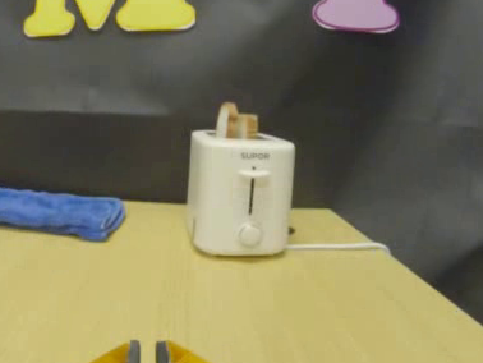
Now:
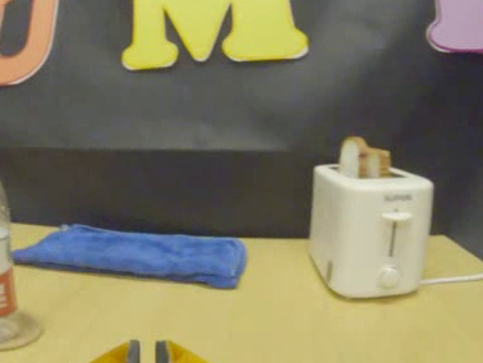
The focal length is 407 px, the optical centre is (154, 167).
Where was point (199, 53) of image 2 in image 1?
[94, 22]
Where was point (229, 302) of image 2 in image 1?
[96, 253]
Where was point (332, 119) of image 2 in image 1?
[214, 88]
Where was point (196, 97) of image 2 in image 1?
[87, 64]
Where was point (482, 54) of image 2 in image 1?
[369, 33]
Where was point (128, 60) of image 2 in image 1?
[29, 28]
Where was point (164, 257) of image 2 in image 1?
[40, 210]
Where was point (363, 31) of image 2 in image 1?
[250, 6]
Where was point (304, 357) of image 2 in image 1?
[150, 299]
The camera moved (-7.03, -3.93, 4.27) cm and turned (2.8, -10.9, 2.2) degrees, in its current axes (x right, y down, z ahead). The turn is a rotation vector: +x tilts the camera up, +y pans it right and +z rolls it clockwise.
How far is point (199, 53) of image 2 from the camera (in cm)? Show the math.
Match in image 1: (94, 22)
Lens distortion: too large to triangulate
Depth by eye ≈ 73.3 cm
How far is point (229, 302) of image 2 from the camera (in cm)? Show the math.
Match in image 1: (96, 253)
Lens distortion: too large to triangulate
Depth by eye ≈ 48.3 cm
